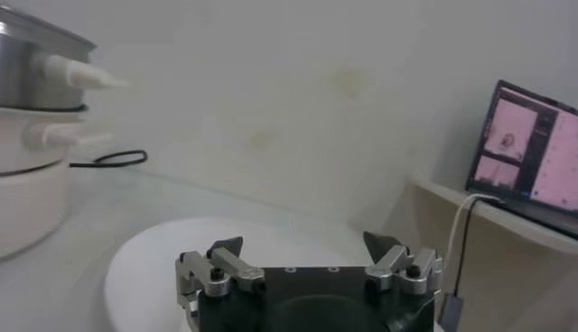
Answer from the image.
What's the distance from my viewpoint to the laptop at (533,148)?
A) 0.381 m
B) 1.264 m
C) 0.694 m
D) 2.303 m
C)
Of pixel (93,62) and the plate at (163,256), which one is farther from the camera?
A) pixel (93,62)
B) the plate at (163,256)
A)
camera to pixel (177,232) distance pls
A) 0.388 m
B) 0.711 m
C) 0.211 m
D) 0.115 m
A)
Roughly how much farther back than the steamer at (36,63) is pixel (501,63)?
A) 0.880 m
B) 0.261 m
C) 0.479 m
C)
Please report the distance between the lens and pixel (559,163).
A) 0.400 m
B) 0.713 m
B)
